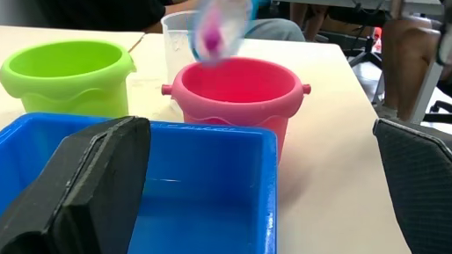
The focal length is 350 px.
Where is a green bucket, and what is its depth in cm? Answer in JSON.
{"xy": [89, 78], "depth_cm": 30.5}
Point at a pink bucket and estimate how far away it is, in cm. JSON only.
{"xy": [241, 91], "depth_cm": 34.8}
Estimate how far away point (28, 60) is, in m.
0.345
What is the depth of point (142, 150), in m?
0.090
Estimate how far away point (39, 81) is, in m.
0.295
